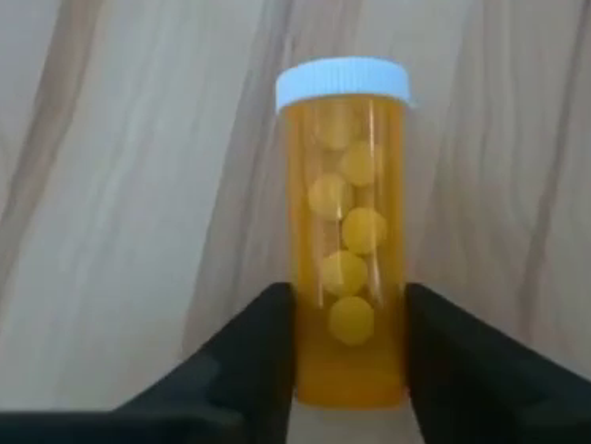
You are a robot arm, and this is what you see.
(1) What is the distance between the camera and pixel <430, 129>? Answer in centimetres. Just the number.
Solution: 11.1
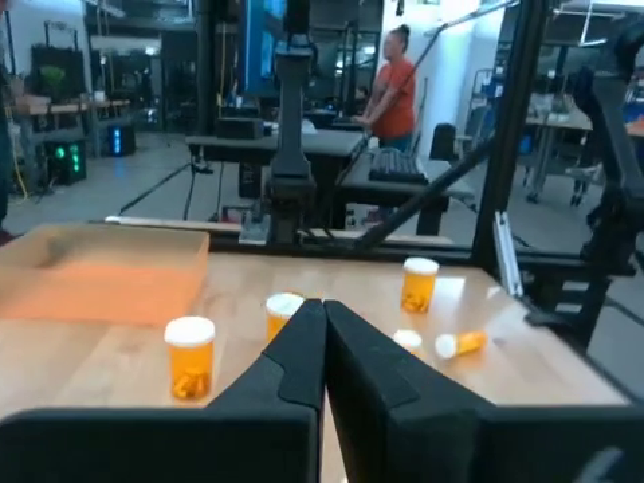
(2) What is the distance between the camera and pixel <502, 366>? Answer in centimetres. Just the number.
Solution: 50.1
